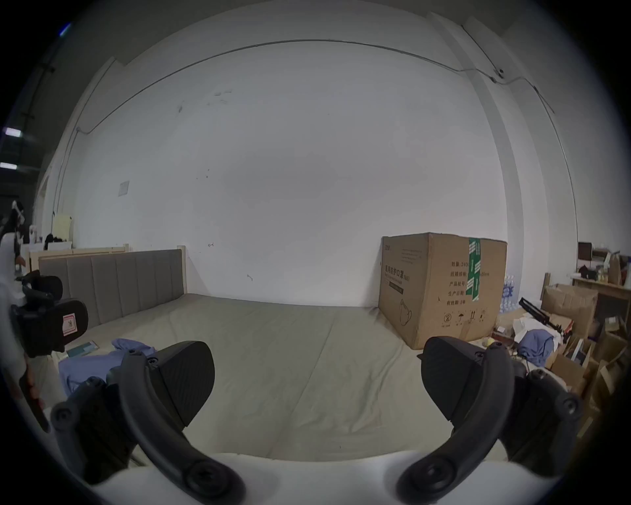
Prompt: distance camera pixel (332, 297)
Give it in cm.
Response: ~127.6 centimetres

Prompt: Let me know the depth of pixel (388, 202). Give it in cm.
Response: ~123.3 centimetres

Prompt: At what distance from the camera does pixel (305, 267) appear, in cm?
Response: ~127.3 centimetres

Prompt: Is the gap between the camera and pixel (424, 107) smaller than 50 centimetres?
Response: nope

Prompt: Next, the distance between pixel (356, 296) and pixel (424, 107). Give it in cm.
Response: ~176.6 centimetres

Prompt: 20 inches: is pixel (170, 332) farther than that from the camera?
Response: yep

